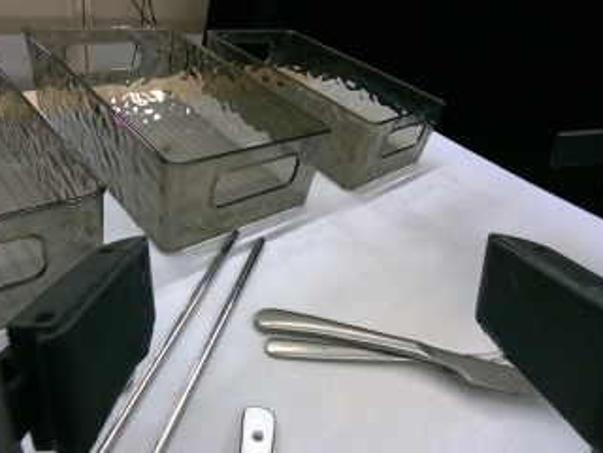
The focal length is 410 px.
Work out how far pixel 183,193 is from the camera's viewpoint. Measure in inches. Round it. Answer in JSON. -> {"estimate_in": 10}
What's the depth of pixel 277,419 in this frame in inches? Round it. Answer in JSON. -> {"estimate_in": 9}
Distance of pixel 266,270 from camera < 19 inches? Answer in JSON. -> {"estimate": true}
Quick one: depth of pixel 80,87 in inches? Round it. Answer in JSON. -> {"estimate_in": 12}
